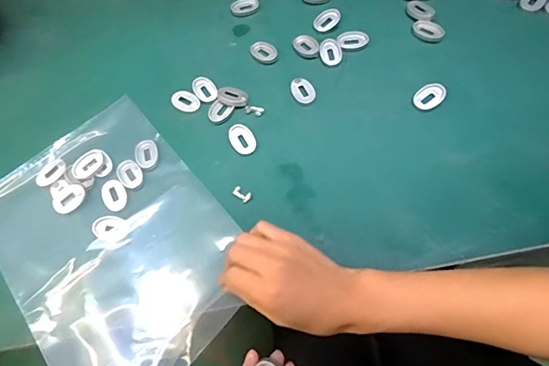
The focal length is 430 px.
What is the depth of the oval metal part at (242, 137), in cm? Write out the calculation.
Edges: (242, 124), (242, 155)
Actual span ≈ 3.6 cm
Span in the image = 155 - 124 = 31 px
Distance = focal length * actual span / span in the image = 430 * 3.6 / 31 = 49.9 cm
